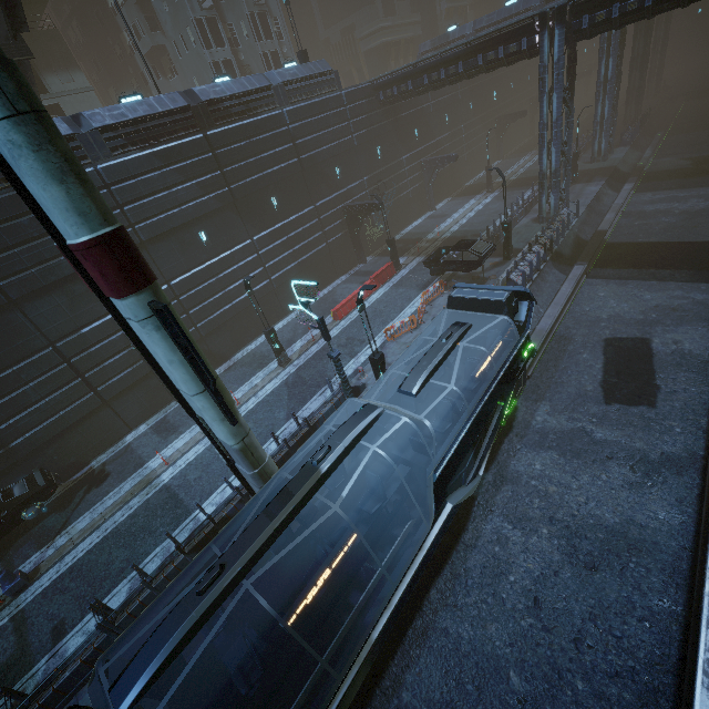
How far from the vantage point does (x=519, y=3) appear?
30.9 meters

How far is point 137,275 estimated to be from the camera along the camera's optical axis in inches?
262

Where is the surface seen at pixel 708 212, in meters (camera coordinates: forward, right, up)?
(23.11, 23.07, 9.28)

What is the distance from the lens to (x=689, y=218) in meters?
23.1

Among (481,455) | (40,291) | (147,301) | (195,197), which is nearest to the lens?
(147,301)

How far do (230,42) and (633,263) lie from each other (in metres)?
40.1

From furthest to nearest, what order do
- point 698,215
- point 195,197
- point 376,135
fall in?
point 376,135 > point 698,215 > point 195,197

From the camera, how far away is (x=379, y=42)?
46.4 metres

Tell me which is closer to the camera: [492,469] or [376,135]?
[492,469]

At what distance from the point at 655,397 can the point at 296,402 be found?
586 inches

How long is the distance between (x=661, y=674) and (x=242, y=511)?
12162mm

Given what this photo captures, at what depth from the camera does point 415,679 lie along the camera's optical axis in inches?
352

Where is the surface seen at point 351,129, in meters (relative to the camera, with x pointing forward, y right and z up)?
(27.28, -0.21, 17.35)

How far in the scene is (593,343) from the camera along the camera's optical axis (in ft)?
54.3

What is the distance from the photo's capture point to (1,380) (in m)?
15.3

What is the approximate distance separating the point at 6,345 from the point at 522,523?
21579 mm

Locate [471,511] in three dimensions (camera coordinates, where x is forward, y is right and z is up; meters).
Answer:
(11.94, 3.94, -5.28)

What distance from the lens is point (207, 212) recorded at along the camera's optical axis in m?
20.4

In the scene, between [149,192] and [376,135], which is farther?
[376,135]

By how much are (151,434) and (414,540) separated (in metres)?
16.1

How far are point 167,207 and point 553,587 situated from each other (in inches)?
897

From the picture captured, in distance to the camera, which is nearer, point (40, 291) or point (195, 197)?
point (40, 291)

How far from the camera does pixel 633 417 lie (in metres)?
13.0
